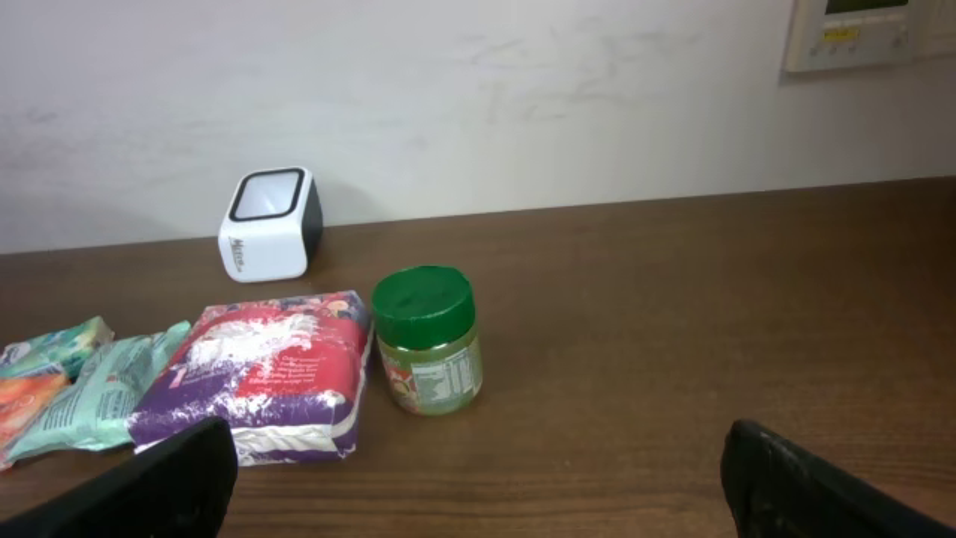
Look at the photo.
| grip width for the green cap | 6 centimetres |
